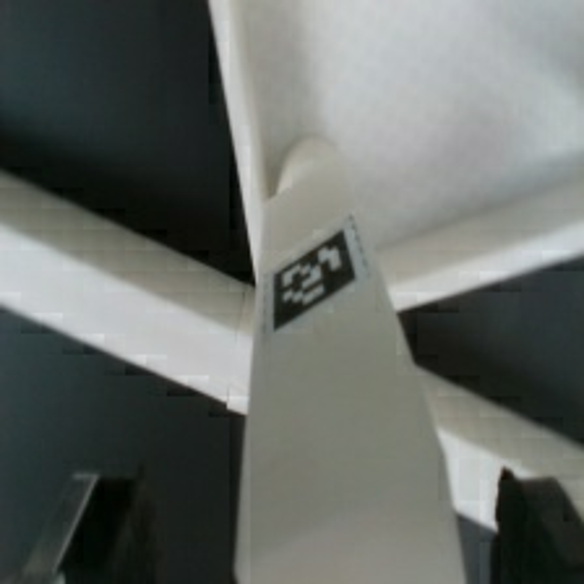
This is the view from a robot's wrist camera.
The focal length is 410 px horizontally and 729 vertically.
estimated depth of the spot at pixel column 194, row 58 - 179 mm
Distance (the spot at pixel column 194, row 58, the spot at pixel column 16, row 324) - 121 mm
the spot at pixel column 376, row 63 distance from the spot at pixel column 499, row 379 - 111 mm
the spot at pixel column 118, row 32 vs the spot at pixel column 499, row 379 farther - the spot at pixel column 499, row 379
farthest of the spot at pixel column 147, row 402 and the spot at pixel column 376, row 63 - the spot at pixel column 147, row 402
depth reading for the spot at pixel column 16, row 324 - 208 mm
